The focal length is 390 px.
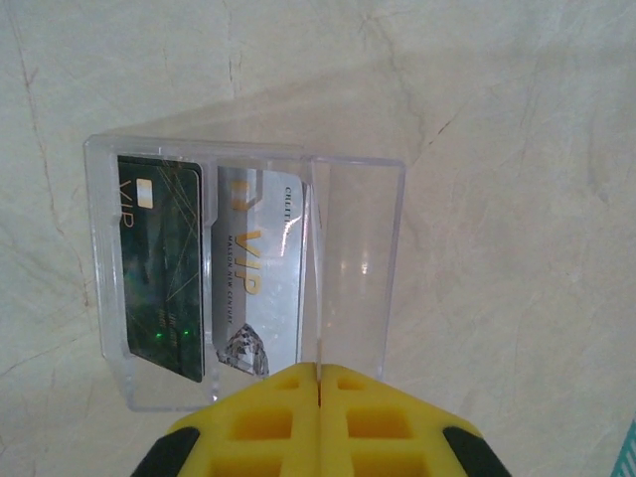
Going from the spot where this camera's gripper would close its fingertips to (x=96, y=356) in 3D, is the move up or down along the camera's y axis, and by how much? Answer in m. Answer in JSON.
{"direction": "down", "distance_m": 0.022}

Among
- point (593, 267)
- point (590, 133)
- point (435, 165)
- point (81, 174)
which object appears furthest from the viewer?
point (593, 267)

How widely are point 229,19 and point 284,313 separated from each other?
12.8cm

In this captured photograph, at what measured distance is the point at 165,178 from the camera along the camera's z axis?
0.472ft

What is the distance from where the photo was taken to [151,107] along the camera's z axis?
16.8 centimetres

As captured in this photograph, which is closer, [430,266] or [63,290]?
[63,290]

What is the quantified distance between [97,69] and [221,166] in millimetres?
68

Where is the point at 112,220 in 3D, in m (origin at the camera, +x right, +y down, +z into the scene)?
(-0.090, -0.009, 0.175)

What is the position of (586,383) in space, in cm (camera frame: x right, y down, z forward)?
(21.4, 11.2, 30.2)

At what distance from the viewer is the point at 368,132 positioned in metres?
0.199

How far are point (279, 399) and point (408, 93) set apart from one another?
17.4 centimetres

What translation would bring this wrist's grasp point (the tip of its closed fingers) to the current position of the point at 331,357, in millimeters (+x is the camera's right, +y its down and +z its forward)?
(9, 33, 135)

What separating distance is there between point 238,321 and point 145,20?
0.130 m

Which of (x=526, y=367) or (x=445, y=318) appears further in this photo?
(x=526, y=367)

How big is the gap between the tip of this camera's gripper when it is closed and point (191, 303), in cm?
7.7

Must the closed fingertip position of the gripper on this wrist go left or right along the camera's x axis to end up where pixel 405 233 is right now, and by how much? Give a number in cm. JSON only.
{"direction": "right", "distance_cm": 5.1}

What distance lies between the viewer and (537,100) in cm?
22.3

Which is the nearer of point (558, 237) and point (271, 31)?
point (271, 31)

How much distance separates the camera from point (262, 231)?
0.487 ft

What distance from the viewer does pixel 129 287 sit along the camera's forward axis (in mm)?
166

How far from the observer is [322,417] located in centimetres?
6.6

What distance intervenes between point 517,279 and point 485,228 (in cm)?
4.8

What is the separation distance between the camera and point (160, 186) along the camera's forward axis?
14.6 cm

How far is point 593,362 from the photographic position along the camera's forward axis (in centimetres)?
29.8

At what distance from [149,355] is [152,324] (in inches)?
0.63

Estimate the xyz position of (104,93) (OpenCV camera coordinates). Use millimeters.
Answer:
(-87, -61, 162)

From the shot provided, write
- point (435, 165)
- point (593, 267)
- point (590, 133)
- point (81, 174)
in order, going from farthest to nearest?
point (593, 267) > point (590, 133) > point (435, 165) > point (81, 174)
